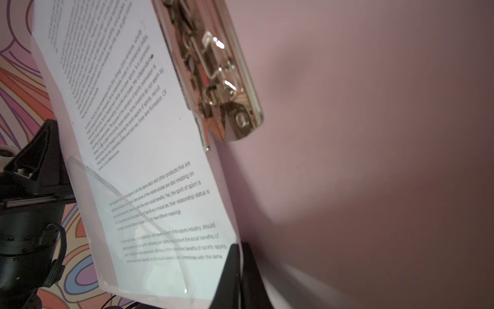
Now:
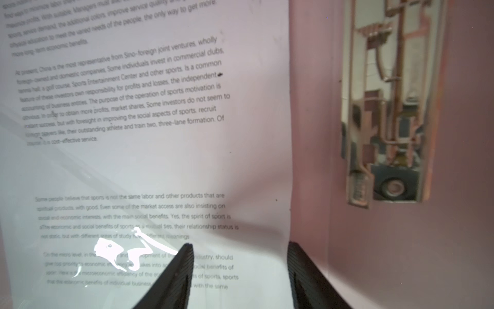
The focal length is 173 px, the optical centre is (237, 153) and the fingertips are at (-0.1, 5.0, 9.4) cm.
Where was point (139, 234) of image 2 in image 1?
[153, 217]
